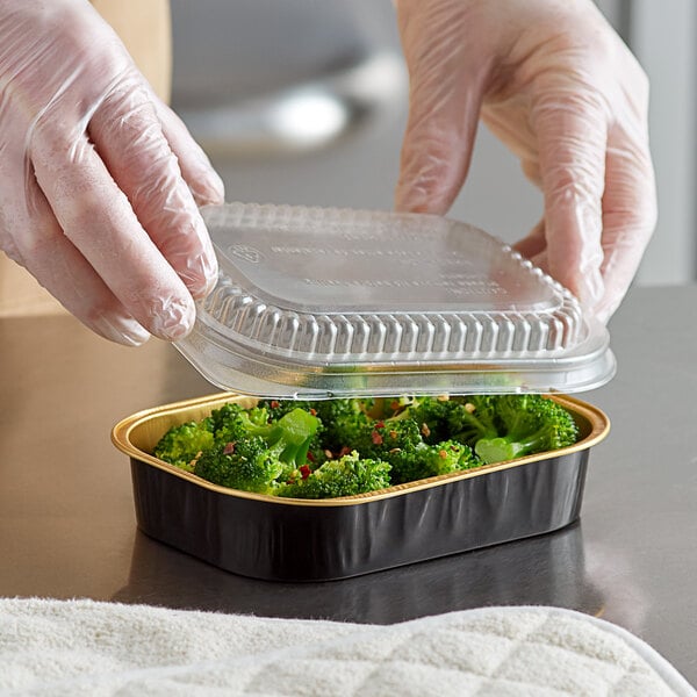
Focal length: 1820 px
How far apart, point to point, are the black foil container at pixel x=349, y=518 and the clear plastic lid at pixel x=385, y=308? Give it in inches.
approx. 2.8 inches
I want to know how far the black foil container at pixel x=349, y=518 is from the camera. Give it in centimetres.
approx. 53.6 centimetres
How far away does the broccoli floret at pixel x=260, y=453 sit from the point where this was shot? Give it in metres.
approx. 0.546 metres
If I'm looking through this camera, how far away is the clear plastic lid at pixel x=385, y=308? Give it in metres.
approx. 0.570 metres
